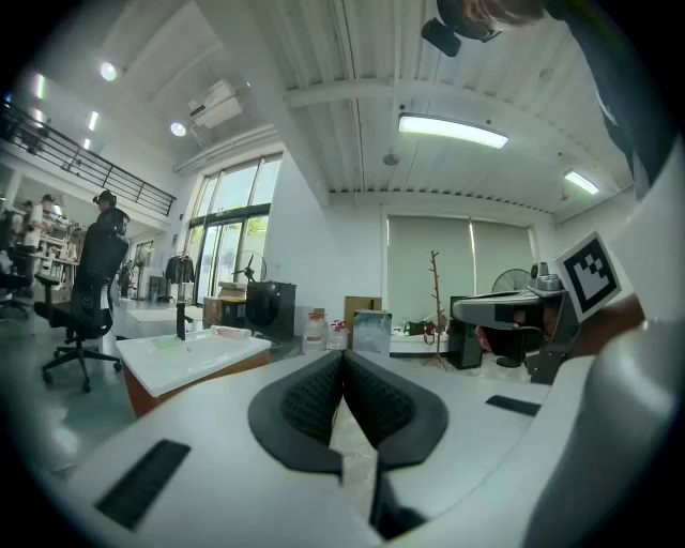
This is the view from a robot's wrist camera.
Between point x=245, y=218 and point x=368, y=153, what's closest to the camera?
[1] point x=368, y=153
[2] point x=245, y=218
[1] point x=368, y=153
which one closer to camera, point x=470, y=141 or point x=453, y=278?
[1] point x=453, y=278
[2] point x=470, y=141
[2] point x=470, y=141
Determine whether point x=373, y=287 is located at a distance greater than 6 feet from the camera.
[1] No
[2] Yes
[2] Yes
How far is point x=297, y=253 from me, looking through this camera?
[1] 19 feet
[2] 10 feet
[2] 10 feet
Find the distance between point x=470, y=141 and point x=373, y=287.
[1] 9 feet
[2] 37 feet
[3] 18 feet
[1] 9 feet
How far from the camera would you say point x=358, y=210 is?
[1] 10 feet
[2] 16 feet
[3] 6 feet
[1] 10 feet
